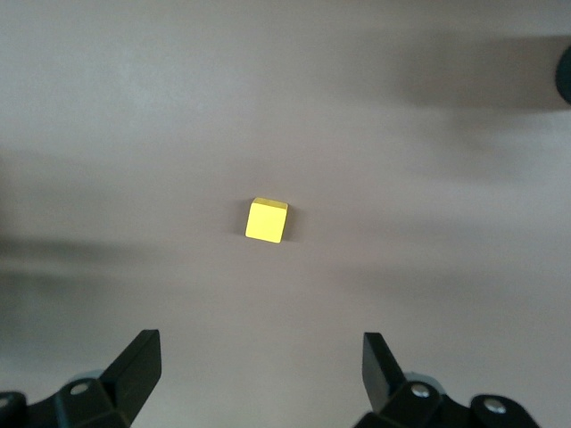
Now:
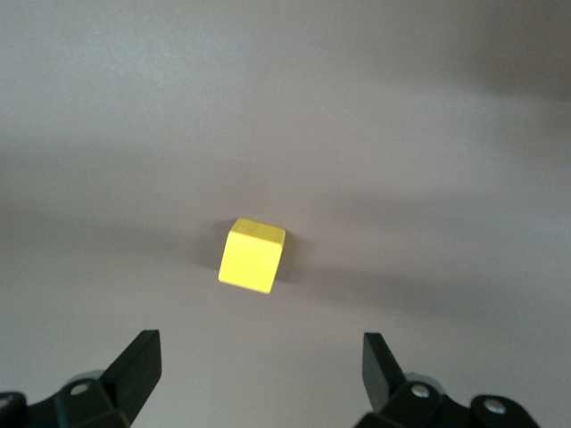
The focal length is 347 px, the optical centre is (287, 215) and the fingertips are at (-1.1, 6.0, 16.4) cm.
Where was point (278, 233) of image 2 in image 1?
[284, 204]
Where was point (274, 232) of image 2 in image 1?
[281, 204]
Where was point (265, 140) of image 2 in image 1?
[271, 143]
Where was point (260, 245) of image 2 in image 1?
[272, 210]
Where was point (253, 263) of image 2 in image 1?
[268, 222]
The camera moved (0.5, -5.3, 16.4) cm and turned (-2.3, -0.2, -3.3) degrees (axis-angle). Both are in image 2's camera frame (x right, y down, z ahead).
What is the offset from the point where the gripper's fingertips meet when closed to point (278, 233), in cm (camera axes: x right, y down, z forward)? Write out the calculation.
In image 1: (284, 204)
Lens distortion: small
Corrected for the turn = (284, 204) rotated by (2.3, 0.2, 3.3) degrees = (286, 190)
Parallax in y = 190 - 233 = -43 px
Pixels from centre = 190 - 215 = -25 px
Depth = (focal length * move down - pixels from centre * move ahead) / parallax = (347 * (-5.3) - (-25) * 16.4) / (-43) = (-1839.1 - (-410)) / (-43) = -1429.1 / (-43) = 33.2 cm
Right of the camera = (x - centre x) * depth / focal length = (278 - 287) * 33.2 / 347 = -0.9 cm
Down from the camera = (y - centre y) * depth / focal length = (233 - 215) * 33.2 / 347 = 1.7 cm
Offset = (right, down, depth) - fingertips = (-0.9, 1.7, 33.2) - (-1.1, 6.0, 16.4) = (0.2, -4.3, 16.8) cm
Between the fingers? no
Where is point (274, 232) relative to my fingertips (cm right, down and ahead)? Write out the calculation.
In image 1: (281, 204)
Lens distortion: small
Corrected for the turn = (281, 204) rotated by (2.3, 0.2, 3.3) degrees = (283, 190)
Parallax in y = 190 - 232 = -42 px
Pixels from centre = 190 - 215 = -25 px
Depth = (focal length * move down - pixels from centre * move ahead) / parallax = (347 * (-5.3) - (-25) * 16.4) / (-42) = (-1839.1 - (-410)) / (-42) = -1429.1 / (-42) = 34.0 cm
Right of the camera = (x - centre x) * depth / focal length = (274 - 287) * 34.0 / 347 = -1.3 cm
Down from the camera = (y - centre y) * depth / focal length = (232 - 215) * 34.0 / 347 = 1.7 cm
Offset = (right, down, depth) - fingertips = (-1.3, 1.7, 34.0) - (-1.1, 6.0, 16.4) = (-0.2, -4.3, 17.6) cm
Between the fingers? no
